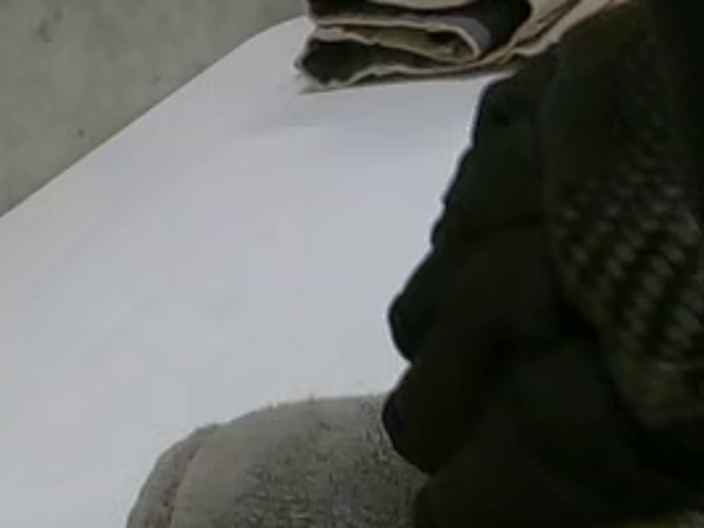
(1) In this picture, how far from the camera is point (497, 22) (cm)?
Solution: It's about 59.7 centimeters away.
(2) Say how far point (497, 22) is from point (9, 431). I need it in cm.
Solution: Estimated: 34.7 centimeters.
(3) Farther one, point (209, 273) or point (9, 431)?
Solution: Point (209, 273) sits farther back.
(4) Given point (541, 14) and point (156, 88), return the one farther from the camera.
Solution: Point (156, 88), I'd say.
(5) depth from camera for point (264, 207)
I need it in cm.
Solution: 57.1 centimeters or so.
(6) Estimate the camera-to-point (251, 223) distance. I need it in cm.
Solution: Somewhere near 55.9 centimeters.
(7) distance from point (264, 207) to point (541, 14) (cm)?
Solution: Looks like 18.2 centimeters.
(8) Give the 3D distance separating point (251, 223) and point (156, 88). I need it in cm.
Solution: My estimate is 37.7 centimeters.
